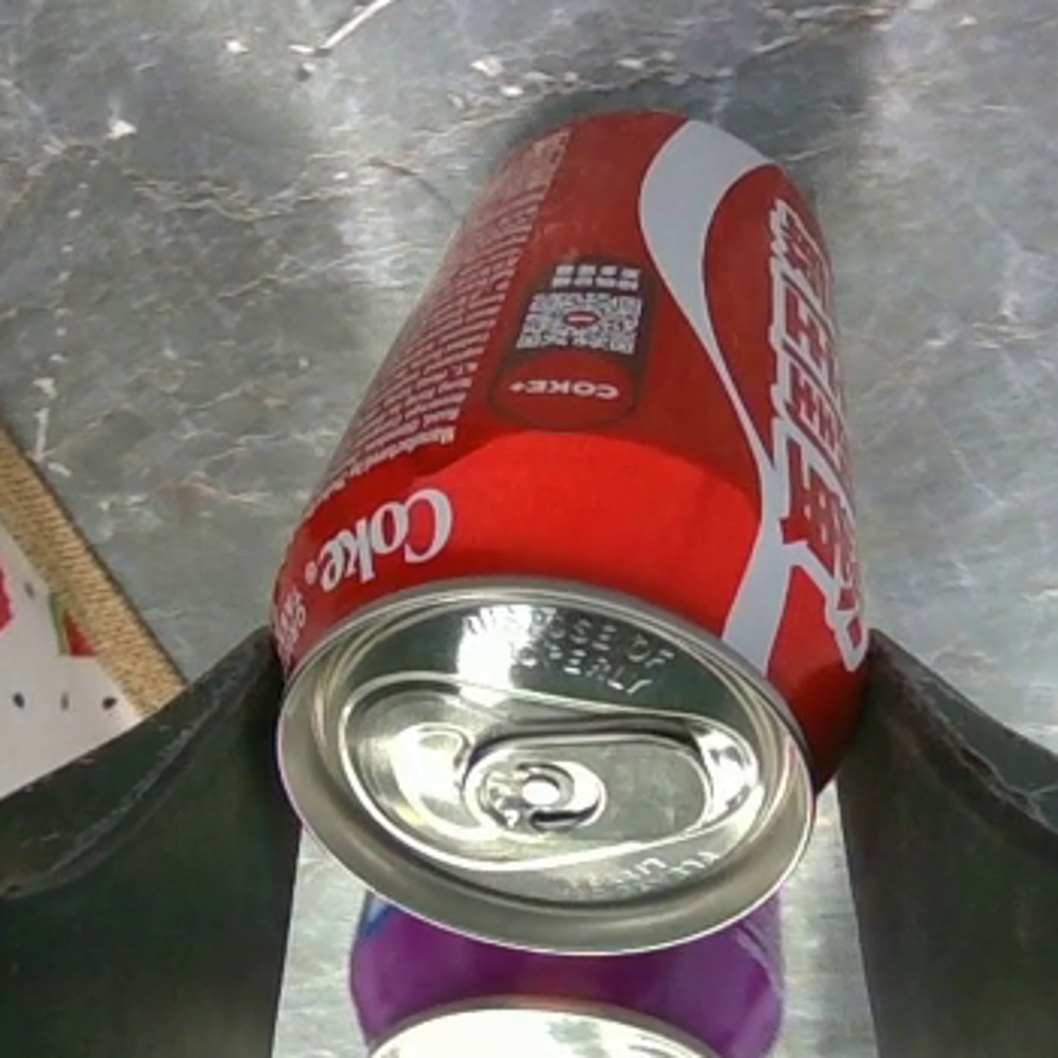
the red Coca-Cola can at (569,621) width estimate: 2.4 inches.
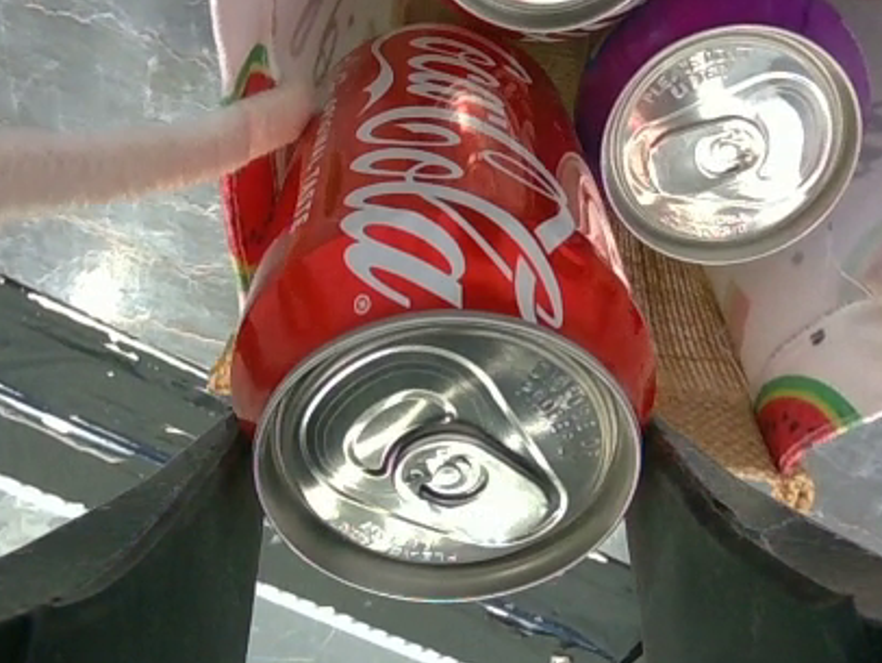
the red cola can at (446,366) width estimate: 2.4 inches.
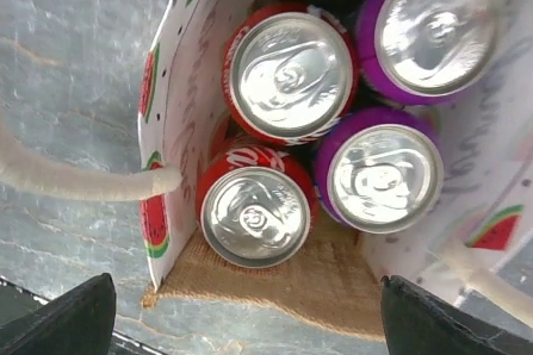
the purple can at (378,166) width estimate: 2.3 inches.
